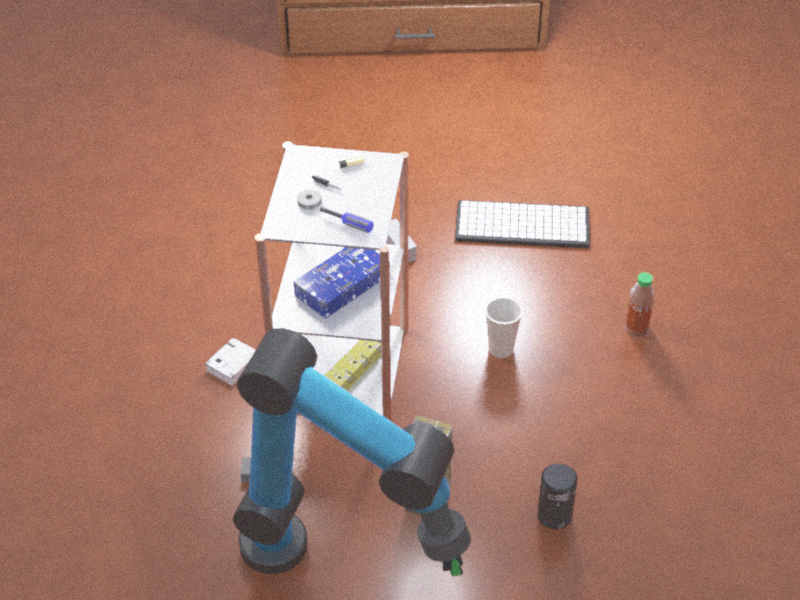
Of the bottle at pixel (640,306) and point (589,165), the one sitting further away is point (589,165).
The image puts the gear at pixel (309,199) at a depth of 2.57 meters.
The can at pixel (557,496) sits 2.58 meters from the camera.
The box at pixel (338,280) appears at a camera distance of 2.72 meters.
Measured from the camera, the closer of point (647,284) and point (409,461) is point (409,461).
